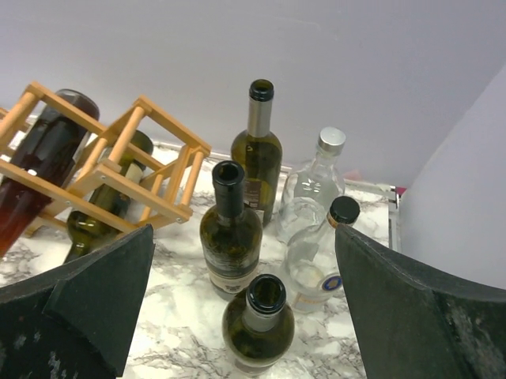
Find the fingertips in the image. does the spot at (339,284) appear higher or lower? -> Lower.
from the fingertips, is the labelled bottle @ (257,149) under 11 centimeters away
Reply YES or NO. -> NO.
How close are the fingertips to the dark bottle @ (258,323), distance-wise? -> Approx. 5.1 inches.
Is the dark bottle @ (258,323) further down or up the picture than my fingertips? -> Down.
